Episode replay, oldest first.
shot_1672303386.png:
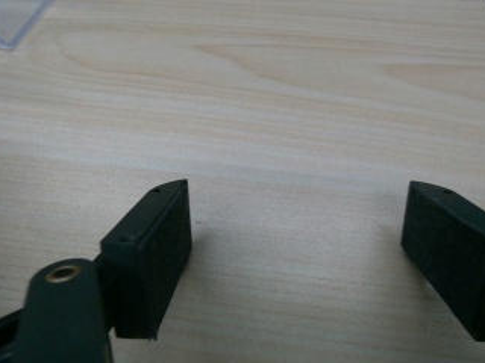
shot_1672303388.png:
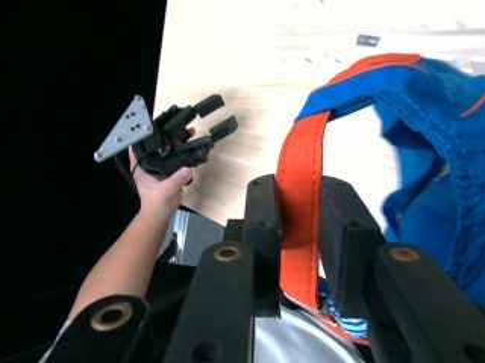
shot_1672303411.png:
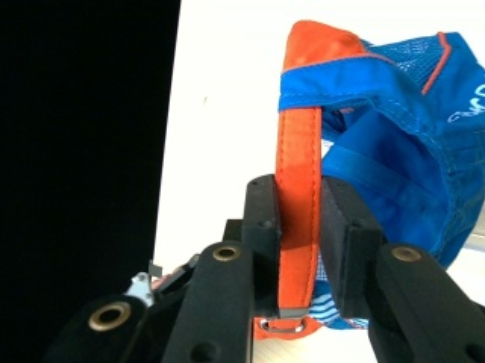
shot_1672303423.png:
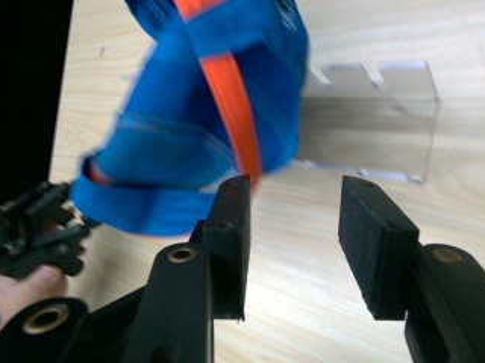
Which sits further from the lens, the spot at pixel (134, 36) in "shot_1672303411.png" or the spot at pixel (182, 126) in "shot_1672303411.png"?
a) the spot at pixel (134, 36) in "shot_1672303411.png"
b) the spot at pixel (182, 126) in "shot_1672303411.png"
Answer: a
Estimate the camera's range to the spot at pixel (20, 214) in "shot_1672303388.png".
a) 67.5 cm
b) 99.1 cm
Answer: b
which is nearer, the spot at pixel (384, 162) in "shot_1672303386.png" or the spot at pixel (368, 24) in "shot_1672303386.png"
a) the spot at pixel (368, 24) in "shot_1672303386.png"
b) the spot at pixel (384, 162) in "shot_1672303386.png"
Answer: b
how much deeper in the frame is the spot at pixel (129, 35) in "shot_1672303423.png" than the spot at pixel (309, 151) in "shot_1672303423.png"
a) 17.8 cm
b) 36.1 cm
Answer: a
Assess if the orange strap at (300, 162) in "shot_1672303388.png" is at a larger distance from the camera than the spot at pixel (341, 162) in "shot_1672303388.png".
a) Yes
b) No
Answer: b
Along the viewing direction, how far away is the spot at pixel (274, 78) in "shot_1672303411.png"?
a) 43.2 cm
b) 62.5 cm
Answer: a
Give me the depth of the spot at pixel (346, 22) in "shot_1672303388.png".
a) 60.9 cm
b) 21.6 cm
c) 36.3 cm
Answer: c
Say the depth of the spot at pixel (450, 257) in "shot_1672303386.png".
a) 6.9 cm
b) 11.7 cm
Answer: a
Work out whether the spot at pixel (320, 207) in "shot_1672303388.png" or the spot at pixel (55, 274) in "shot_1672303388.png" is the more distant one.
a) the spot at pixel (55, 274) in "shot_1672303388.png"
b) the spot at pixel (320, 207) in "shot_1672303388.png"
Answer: a
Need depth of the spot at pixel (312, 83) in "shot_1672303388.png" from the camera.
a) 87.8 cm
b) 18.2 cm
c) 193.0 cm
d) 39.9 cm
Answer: d
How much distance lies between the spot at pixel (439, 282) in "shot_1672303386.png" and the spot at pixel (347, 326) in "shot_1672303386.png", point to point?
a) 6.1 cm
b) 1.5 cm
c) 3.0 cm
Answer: c
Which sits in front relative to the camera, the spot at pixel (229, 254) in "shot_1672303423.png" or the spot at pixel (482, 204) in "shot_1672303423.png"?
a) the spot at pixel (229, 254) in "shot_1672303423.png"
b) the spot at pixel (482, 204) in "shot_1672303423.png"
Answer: a
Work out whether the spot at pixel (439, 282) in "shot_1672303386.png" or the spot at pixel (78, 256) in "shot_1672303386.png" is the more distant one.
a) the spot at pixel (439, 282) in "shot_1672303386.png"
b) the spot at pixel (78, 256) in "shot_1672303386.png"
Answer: b
